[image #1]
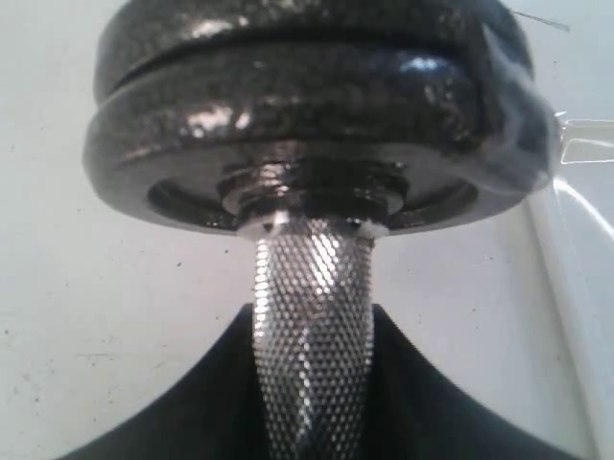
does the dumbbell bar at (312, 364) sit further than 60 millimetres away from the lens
Yep
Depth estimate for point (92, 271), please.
About 162 millimetres
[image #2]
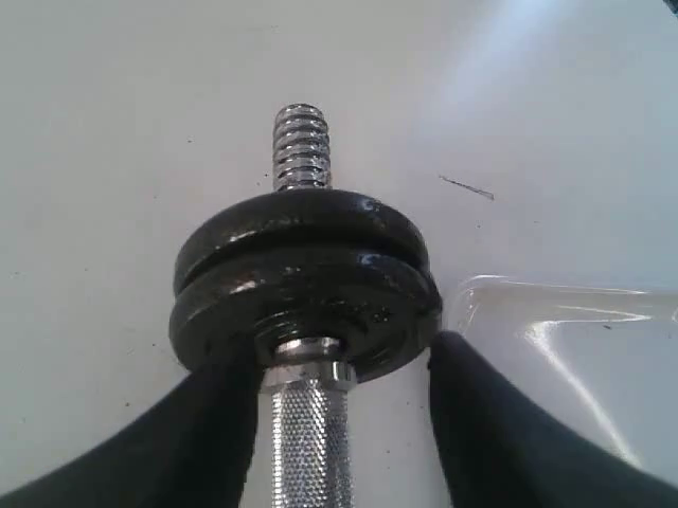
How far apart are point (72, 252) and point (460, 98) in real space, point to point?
About 261 millimetres
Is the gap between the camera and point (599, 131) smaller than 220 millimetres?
Nope
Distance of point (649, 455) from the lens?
About 264 millimetres
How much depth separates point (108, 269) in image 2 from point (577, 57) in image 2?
About 219 millimetres
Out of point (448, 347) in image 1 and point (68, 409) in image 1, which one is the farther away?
Point (448, 347) in image 1
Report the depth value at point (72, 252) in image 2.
About 221 millimetres
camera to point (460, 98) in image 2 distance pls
About 361 millimetres
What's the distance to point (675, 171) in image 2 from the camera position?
About 401 millimetres
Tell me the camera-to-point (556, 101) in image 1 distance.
About 247 millimetres
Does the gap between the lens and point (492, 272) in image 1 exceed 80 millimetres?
Yep
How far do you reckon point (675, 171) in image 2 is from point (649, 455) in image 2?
About 232 millimetres
